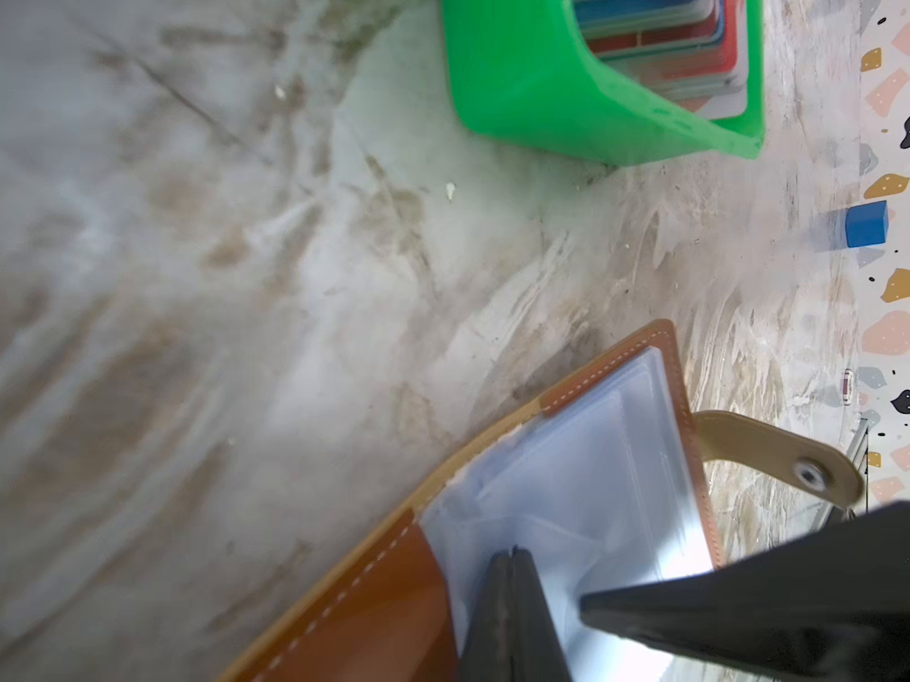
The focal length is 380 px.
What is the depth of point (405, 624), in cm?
8.2
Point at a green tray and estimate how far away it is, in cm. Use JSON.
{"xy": [537, 93], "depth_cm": 7.0}
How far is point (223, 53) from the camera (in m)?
0.064
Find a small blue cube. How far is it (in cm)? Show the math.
Location: (867, 219)
Endpoints: (864, 204), (870, 244)
Size in pixels = sqrt((870 - 864)^2 + (244 - 204)^2) = 40 px
Real size: about 4.0 cm
Depth = focal length * real size / size in pixels = 380 * 4.0 / 40 = 38.0 cm
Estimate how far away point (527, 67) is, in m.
0.065
